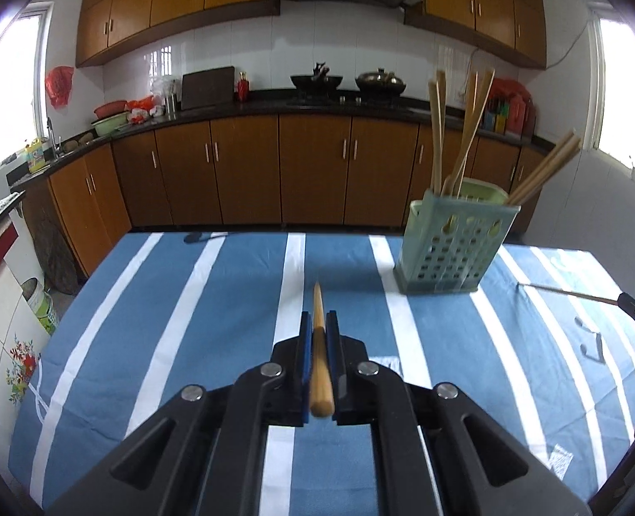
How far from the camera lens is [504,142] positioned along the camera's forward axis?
1191 mm

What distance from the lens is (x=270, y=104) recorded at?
4.084 ft

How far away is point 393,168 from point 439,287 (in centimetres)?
120.8

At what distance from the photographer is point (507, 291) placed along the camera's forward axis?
32.5 cm

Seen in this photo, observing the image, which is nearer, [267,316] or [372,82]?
[267,316]

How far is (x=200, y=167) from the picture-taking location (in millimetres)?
1321

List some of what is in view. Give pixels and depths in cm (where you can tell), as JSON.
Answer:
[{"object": "pale green perforated utensil holder", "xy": [455, 244], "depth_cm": 26.9}, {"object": "wooden chopstick", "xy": [320, 348]}, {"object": "dark utensil", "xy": [199, 236], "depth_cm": 40.9}]

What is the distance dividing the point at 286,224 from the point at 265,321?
4.426 ft

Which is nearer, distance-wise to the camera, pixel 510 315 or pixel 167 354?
pixel 167 354

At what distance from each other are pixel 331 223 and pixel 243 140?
2.405 feet

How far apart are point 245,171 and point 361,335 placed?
1313mm

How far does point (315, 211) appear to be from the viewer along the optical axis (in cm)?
153.4

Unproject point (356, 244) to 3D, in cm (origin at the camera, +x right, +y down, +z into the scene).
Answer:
(6.3, -2.2, 40.5)

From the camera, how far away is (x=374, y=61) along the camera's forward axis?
55.32 inches

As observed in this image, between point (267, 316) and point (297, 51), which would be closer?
point (267, 316)

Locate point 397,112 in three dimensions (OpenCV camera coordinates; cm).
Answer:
(43.5, -78.6, 118.1)

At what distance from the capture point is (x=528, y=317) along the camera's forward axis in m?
0.28

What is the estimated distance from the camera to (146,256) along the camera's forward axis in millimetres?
360
